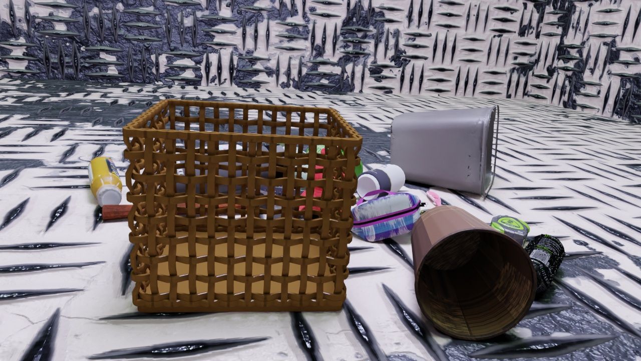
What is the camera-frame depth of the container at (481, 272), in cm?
59.0
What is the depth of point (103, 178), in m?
0.838
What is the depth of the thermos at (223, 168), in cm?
91.0
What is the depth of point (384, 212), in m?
0.796
